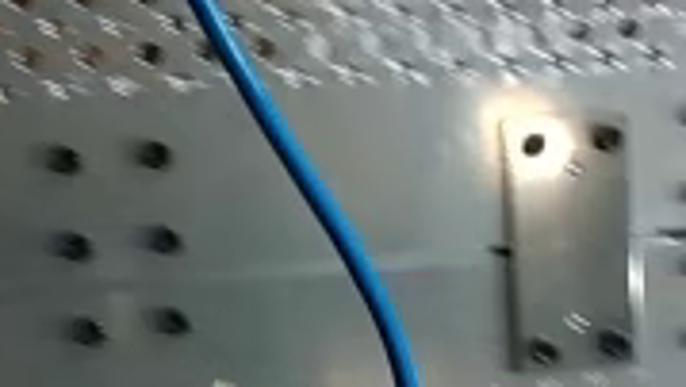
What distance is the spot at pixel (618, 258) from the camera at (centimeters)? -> approximately 44.5 centimeters
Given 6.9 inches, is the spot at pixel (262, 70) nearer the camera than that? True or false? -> false
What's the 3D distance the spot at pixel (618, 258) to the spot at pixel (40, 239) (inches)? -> approximately 8.5 inches
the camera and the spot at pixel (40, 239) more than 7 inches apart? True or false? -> true
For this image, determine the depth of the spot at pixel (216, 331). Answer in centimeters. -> approximately 42.6 centimeters
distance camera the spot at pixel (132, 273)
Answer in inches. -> approximately 16.5 inches
